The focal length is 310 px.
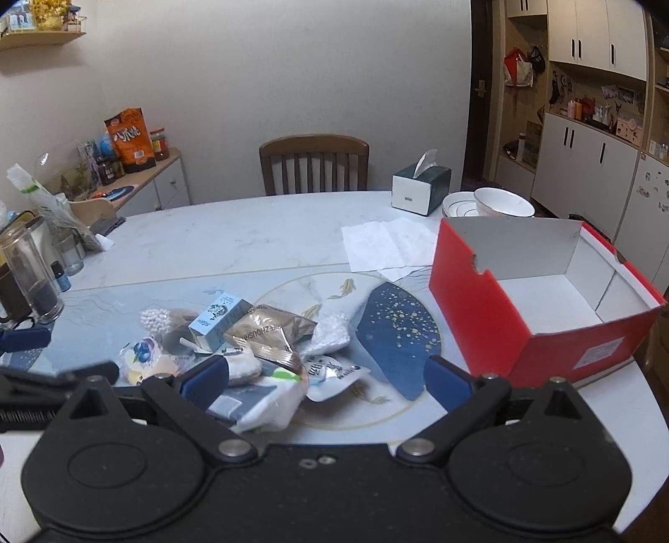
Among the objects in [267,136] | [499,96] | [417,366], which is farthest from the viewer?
[499,96]

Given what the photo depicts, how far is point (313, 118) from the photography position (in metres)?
1.151

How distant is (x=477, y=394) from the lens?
0.077 metres

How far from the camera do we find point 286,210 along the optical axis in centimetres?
64.7

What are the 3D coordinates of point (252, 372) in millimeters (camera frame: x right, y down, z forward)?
(-63, 73, 247)

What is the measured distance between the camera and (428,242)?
1.712ft

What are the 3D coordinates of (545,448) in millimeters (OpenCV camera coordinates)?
(46, 34, 47)

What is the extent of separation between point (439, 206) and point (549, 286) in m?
0.312

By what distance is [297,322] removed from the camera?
33.0cm

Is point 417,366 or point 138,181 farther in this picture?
point 138,181

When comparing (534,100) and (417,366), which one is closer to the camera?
(417,366)

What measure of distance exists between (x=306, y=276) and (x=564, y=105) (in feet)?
8.741

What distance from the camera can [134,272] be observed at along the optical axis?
1.601 feet

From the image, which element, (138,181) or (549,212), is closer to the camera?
(138,181)

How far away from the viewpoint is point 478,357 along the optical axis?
28.9cm

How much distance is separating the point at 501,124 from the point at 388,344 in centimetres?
315.3

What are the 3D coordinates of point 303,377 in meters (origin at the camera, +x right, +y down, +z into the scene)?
(-0.023, 0.088, 0.289)

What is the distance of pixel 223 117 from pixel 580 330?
4.373ft

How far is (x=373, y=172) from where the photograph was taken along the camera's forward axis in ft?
4.316

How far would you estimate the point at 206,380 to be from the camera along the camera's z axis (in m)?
0.105

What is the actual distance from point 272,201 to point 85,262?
0.459 m

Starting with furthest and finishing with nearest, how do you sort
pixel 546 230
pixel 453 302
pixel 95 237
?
pixel 95 237
pixel 546 230
pixel 453 302

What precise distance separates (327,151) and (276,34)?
21.81 inches
